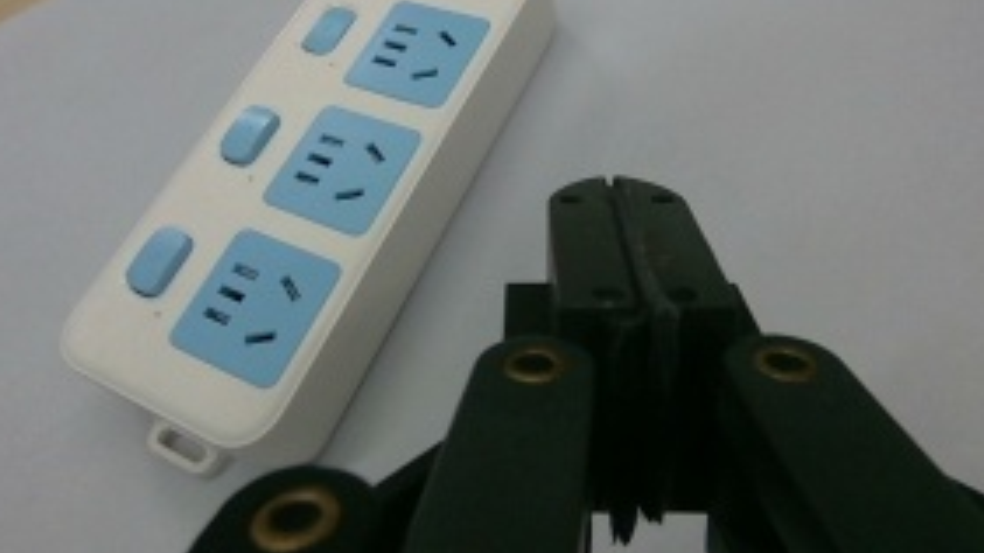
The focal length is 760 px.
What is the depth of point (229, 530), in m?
0.055
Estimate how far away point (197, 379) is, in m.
0.180
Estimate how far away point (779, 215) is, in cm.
21.3
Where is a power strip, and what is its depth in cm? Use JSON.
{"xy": [313, 180], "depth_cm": 20.6}
